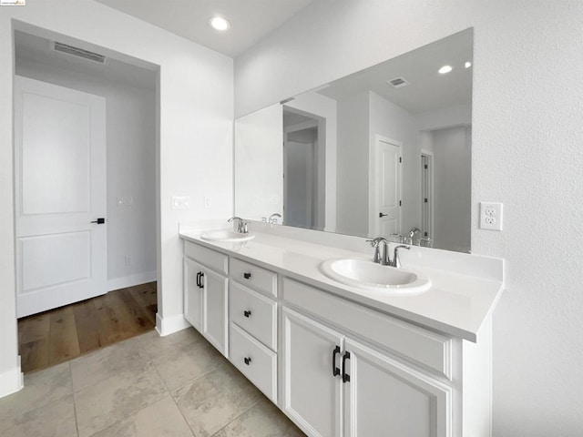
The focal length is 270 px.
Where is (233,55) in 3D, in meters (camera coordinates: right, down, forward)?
(-0.55, -1.54, 2.52)

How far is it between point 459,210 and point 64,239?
3378 mm

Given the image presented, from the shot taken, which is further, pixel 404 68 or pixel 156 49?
pixel 156 49

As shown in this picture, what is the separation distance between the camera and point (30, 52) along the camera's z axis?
2438mm

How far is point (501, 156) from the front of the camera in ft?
3.59

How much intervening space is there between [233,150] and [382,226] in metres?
1.69

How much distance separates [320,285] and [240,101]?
207 centimetres

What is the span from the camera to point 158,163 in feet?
7.16

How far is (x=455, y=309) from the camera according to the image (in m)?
0.84

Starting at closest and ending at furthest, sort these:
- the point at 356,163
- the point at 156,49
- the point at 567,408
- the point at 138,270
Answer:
1. the point at 567,408
2. the point at 356,163
3. the point at 156,49
4. the point at 138,270

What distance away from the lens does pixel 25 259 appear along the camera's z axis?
246 cm

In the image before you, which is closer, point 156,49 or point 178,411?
point 178,411

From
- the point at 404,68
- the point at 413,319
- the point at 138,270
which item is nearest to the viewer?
the point at 413,319

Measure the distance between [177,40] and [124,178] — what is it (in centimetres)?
180

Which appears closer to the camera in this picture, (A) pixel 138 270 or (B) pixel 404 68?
(B) pixel 404 68

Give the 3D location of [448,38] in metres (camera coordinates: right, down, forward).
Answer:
(0.72, -0.82, 1.21)

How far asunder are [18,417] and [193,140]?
6.75 feet

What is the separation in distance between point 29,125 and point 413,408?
350cm

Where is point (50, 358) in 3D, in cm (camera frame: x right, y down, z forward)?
(-172, 100, 191)

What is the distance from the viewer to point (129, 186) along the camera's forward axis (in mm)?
3311

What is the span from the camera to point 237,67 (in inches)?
100

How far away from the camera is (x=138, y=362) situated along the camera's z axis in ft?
6.14

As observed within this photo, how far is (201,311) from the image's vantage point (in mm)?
1999
